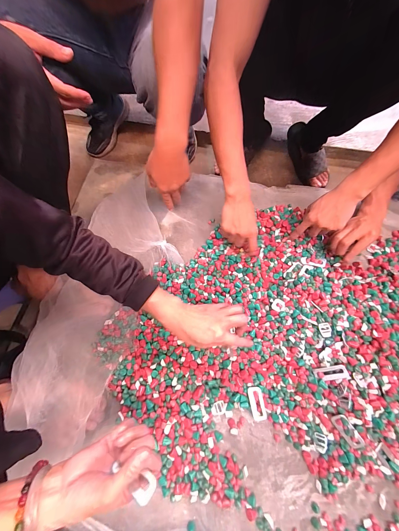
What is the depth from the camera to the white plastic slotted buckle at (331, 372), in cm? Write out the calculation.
Opposite edges: (314, 374), (348, 371)
Real size across the view ≈ 6.6 cm
Size in pixels = √((348 - 314)² + (374 - 371)²) = 34 px
Focal length ≈ 210 px
Depth = focal length × real size / size in pixels = 210 × 6.6 / 34 = 40.8 cm
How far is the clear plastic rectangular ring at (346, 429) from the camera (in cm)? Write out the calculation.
Opposite edges: (335, 415), (361, 448)
Real size across the view ≈ 7.6 cm
Size in pixels = √((361 - 335)² + (448 - 415)²) = 42 px
Depth = focal length × real size / size in pixels = 210 × 7.6 / 42 = 38.0 cm
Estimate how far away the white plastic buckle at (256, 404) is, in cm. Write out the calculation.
Opposite edges: (252, 386), (260, 421)
Real size across the view ≈ 7.1 cm
Size in pixels = √((260 - 252)² + (421 - 386)²) = 36 px
Depth = focal length × real size / size in pixels = 210 × 7.1 / 36 = 41.4 cm
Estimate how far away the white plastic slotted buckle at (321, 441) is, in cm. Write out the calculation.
Opposite edges: (319, 432), (322, 454)
Real size across the view ≈ 4.0 cm
Size in pixels = √((322 - 319)² + (454 - 432)²) = 22 px
Depth = focal length × real size / size in pixels = 210 × 4.0 / 22 = 38.2 cm
